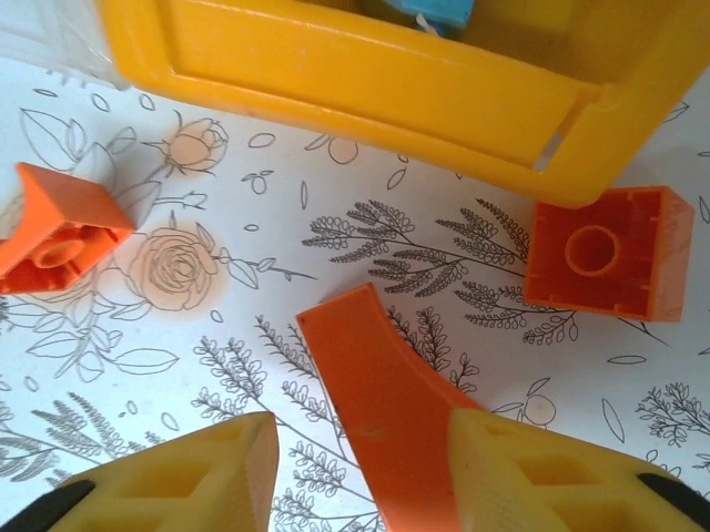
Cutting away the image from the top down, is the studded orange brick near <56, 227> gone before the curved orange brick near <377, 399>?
yes
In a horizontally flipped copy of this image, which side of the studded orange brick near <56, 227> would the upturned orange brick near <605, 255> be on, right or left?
left
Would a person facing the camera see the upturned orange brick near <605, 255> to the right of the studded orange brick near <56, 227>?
no
